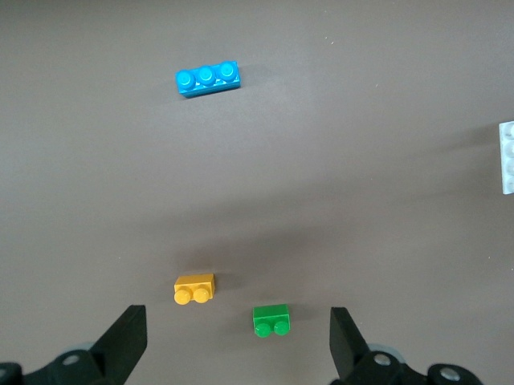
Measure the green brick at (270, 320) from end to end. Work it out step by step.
True span ≈ 6.2 cm
Edge pixels: (254, 322), (289, 319)
Apparent span = sqrt((289 - 254)^2 + (322 - 319)^2) = 35 px
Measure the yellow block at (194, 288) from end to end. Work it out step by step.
True span ≈ 6.6 cm
Edge pixels: (174, 291), (213, 287)
Apparent span = sqrt((213 - 174)^2 + (291 - 287)^2) = 39 px
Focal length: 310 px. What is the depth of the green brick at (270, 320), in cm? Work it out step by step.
Distance = focal length * true span / apparent span = 310 * 6.2 / 35 = 54.9 cm
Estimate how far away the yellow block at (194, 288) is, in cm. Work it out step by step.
Distance = focal length * true span / apparent span = 310 * 6.6 / 39 = 52.5 cm
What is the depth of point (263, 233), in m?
0.553
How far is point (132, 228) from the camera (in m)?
0.543
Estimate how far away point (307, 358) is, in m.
0.602
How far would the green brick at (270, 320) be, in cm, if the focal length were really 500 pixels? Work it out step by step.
Distance = focal length * true span / apparent span = 500 * 6.2 / 35 = 88.6 cm
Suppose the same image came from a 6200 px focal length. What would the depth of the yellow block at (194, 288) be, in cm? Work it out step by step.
Distance = focal length * true span / apparent span = 6200 * 6.6 / 39 = 1049.2 cm
